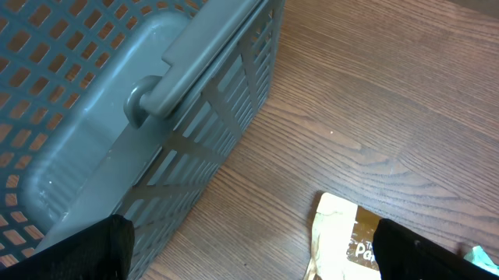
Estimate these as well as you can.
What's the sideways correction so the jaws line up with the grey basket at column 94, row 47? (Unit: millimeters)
216 millimeters left
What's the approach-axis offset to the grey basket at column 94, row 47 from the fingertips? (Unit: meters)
0.298 meters
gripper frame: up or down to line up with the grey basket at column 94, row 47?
up
